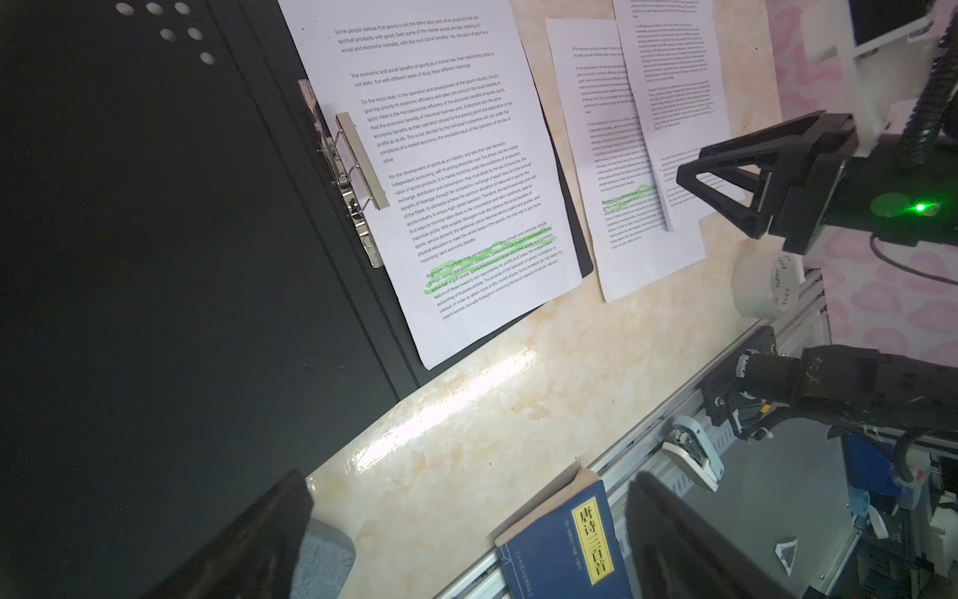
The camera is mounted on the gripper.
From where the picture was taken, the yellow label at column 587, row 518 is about 356 mm away.
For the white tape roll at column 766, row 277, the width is 107 mm.
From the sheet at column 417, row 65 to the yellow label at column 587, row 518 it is 447 mm.
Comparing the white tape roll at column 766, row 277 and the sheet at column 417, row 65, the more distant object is the white tape roll.
